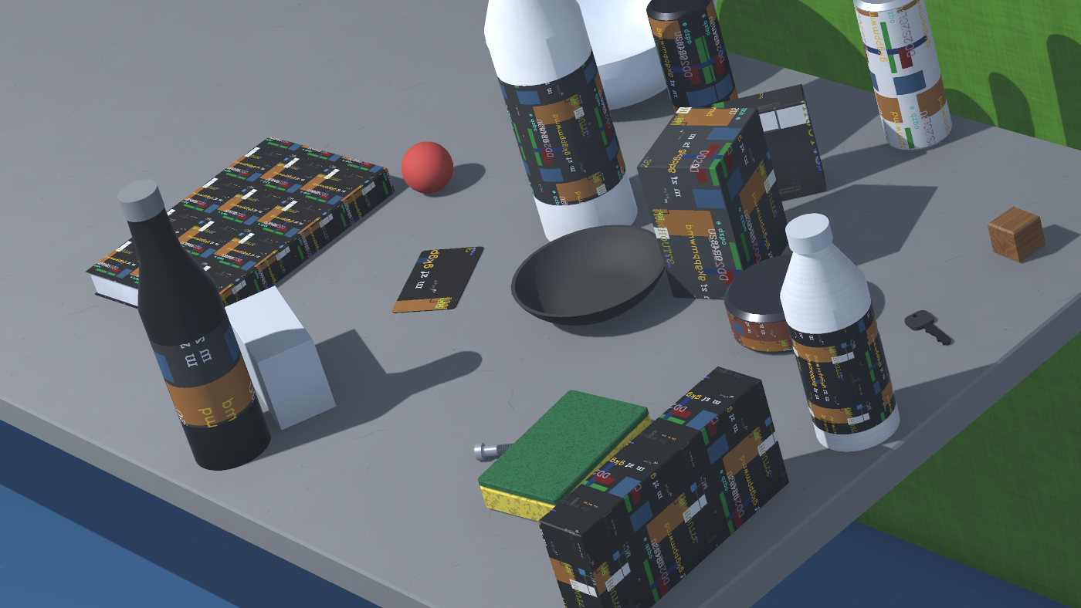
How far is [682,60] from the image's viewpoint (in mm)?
2718

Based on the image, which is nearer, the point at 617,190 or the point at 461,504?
the point at 461,504

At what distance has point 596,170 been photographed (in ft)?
8.76

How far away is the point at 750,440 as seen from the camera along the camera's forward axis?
233.2cm

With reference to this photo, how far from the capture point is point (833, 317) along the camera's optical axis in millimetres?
2325

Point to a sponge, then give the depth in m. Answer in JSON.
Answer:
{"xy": [560, 453], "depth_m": 2.426}

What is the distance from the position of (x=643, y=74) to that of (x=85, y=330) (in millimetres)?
499

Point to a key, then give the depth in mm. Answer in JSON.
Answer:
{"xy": [926, 323], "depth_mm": 2487}

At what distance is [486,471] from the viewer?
2431 millimetres

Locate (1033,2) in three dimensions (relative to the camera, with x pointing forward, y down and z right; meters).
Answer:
(2.725, -0.239, 0.390)

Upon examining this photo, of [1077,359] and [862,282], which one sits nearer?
[862,282]

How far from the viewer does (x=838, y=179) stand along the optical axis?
105.88 inches

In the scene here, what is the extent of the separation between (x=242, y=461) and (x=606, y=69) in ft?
1.54

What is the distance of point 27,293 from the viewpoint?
2.87m

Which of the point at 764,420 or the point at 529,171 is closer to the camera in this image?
the point at 764,420

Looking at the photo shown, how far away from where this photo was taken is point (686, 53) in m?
2.71

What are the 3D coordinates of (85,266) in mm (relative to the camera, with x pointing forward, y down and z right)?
(2881, -31, -381)

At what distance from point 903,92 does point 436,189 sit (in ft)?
1.32

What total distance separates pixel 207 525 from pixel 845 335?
1419 millimetres
